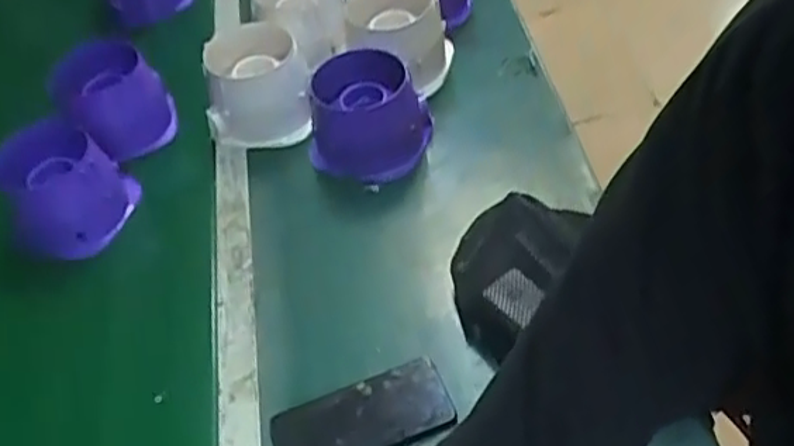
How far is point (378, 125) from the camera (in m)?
0.910
